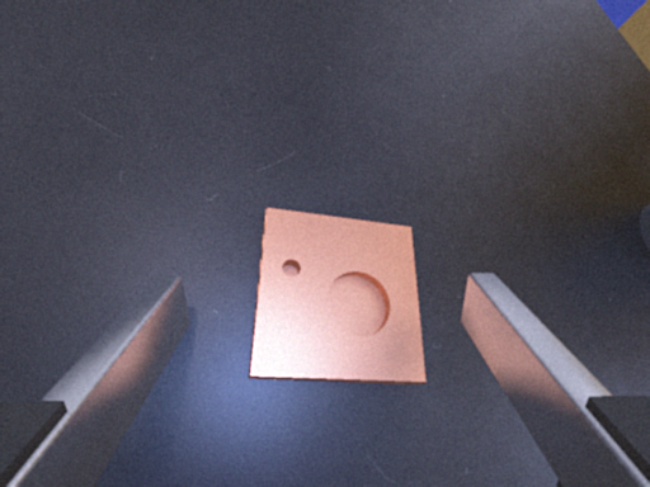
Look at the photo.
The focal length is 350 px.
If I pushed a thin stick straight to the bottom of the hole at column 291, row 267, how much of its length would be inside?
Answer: 0.7 cm
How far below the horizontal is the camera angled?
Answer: 62°
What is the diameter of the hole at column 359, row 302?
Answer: 2.6 cm
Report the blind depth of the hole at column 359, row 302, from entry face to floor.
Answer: 0.5 cm
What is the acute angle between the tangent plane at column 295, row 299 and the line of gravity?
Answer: 90°
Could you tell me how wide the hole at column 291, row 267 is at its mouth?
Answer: 0.7 cm
